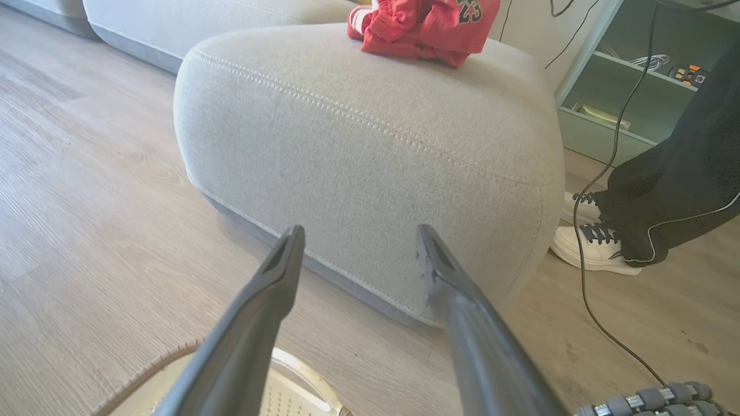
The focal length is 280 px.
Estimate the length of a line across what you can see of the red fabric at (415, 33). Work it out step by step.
Real size ≈ 20.7 cm
Opposite edges: (348, 33), (488, 33)
Apparent size = 488 - 348 = 140 px
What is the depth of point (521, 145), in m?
0.305
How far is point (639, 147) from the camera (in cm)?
125.9
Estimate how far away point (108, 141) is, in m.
0.709
